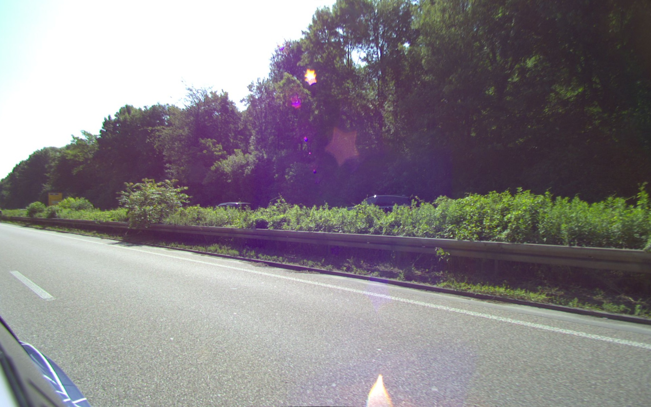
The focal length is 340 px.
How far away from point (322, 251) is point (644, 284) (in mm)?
6099

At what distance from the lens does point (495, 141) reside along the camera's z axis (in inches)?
820

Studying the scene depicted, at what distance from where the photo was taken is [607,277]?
5257mm

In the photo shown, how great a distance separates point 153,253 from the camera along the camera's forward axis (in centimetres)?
1190

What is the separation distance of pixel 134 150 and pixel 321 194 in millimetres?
52752

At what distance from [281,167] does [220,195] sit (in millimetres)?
10443

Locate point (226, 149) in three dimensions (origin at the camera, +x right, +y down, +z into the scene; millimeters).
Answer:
(-16358, -8960, 58821)

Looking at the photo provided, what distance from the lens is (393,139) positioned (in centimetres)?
2909

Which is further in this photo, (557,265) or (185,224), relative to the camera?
(185,224)

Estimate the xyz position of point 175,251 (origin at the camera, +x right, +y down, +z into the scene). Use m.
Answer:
(-5.27, 1.73, 12.28)

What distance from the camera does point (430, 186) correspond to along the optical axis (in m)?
24.2

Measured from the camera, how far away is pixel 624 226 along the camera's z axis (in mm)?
5172

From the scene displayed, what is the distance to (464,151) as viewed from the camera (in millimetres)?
23654

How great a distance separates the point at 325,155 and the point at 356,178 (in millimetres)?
5717

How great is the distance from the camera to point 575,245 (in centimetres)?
563

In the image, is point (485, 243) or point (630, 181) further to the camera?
point (630, 181)

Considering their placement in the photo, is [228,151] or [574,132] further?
[228,151]

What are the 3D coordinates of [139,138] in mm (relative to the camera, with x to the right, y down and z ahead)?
(-34060, -11581, 63521)

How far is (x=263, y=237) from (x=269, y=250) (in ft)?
1.64

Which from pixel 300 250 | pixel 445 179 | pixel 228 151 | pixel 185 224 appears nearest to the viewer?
pixel 300 250

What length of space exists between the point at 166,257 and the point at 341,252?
595cm

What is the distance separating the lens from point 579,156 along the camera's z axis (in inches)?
734

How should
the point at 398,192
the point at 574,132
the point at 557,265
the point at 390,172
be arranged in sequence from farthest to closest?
the point at 390,172 → the point at 398,192 → the point at 574,132 → the point at 557,265
